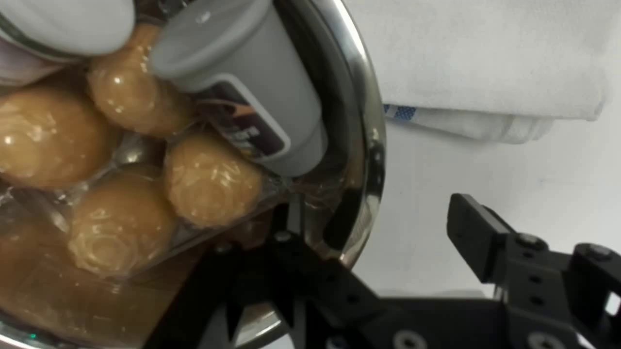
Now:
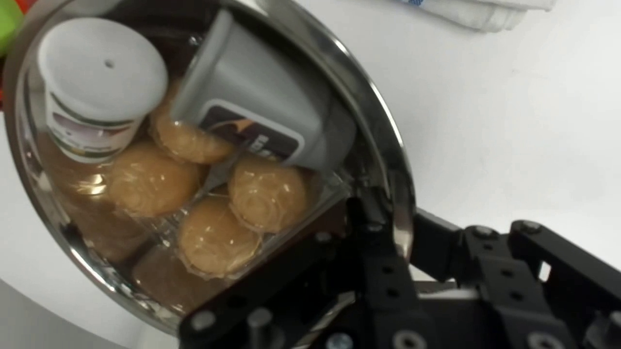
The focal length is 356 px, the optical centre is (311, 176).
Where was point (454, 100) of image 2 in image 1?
hidden
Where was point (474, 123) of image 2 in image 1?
hidden
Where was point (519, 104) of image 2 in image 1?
[555, 220]
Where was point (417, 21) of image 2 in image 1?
[408, 136]
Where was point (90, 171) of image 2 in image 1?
out of view
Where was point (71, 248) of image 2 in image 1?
out of view
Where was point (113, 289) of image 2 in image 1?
out of view
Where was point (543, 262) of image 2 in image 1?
on the gripper
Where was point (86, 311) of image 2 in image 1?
out of view
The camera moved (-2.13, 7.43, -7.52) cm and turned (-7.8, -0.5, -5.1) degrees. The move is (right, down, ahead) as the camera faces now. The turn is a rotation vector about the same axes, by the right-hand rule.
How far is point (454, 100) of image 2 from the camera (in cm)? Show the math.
In image 1: hidden, so can't triangulate
Estimated depth ≈ 30.9 cm
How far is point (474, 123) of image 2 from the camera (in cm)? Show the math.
In image 1: hidden, so can't triangulate
Estimated depth ≈ 32.0 cm
